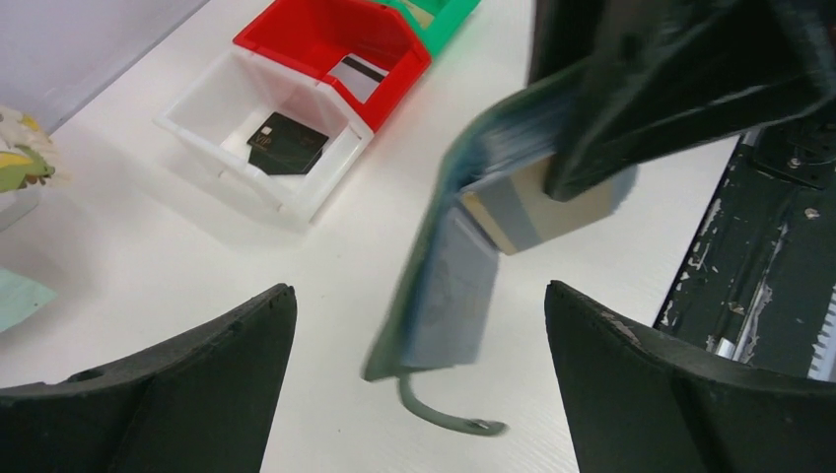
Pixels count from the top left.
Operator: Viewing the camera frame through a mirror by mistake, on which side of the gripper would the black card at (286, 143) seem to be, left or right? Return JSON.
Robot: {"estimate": "right"}
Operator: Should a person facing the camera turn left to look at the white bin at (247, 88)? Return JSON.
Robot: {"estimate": "no"}
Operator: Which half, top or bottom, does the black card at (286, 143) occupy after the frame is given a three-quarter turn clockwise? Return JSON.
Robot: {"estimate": "bottom"}
